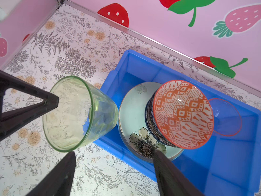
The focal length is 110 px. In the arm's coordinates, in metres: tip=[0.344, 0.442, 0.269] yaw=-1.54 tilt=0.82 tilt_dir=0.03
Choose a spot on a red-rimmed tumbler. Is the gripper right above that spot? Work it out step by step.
Red-rimmed tumbler: pixel (227, 118)
Where the gripper would land: (113, 146)
Offset right in the image ≈ 0.337 m
Offset up in the image ≈ 0.065 m
Image right, in the arm's axes = (cos(yaw), sin(yaw)) = (cos(-1.54), sin(-1.54)) = (0.031, -1.000)
Image up, in the arm's axes = (-sin(yaw), cos(yaw)) = (1.000, 0.031)
Move = offset right · image right + offset up · image up = 0.337 · (0.031, -1.000) + 0.065 · (1.000, 0.031) = (0.075, -0.335) m
Goal = tip + move = (0.344, 0.442) + (0.075, -0.335) = (0.419, 0.107) m
Length of the move = √(0.075² + (-0.335)²) = 0.343 m
Lined up (within 0.02 m)? 0.343 ≥ 0.02, so no
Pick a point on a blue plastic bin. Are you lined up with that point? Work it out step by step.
Blue plastic bin: pixel (234, 169)
Where the gripper would land: (113, 146)
Offset right in the image ≈ 0.279 m
Offset up in the image ≈ -0.049 m
Image right, in the arm's axes = (cos(yaw), sin(yaw)) = (cos(-1.54), sin(-1.54)) = (0.031, -1.000)
Image up, in the arm's axes = (-sin(yaw), cos(yaw)) = (1.000, 0.031)
Move = offset right · image right + offset up · image up = 0.279 · (0.031, -1.000) + (-0.049) · (1.000, 0.031) = (-0.040, -0.281) m
Goal = tip + move = (0.344, 0.442) + (-0.040, -0.281) = (0.304, 0.161) m
Length of the move = √((-0.040)² + (-0.281)²) = 0.284 m
Lined up (within 0.02 m)? 0.284 ≥ 0.02, so no
